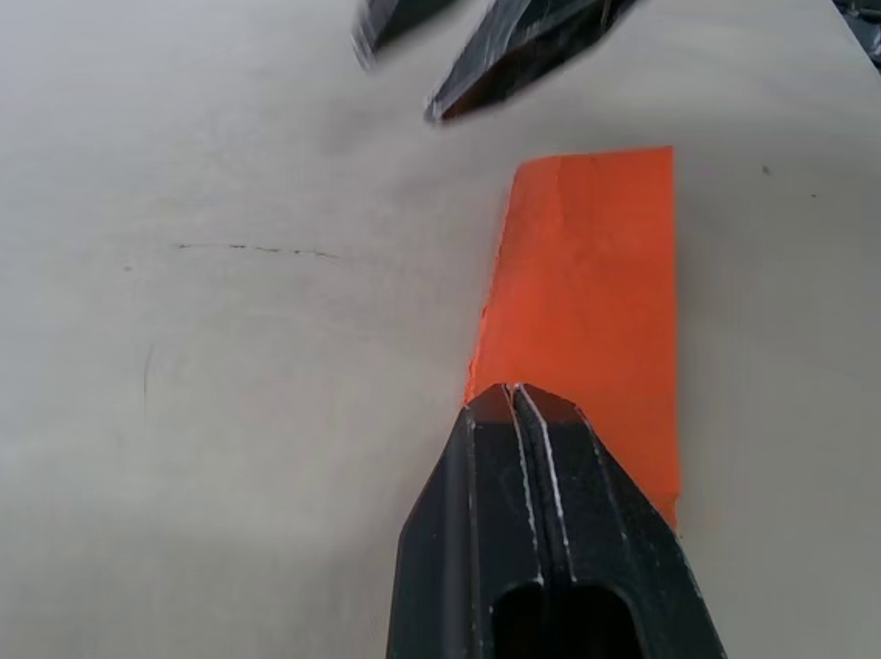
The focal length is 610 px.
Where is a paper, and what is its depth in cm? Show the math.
Pixel: (589, 277)
Opposite edges: (476, 340), (676, 337)
Span in the image = √((676 − 476)² + (340 − 337)²) = 200 px
True span ≈ 3.8 cm
Distance from the camera = focal length × true span / span in the image = 610 × 3.8 / 200 = 11.6 cm
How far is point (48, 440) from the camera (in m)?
0.103
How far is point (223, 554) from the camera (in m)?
0.092
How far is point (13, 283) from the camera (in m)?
0.124
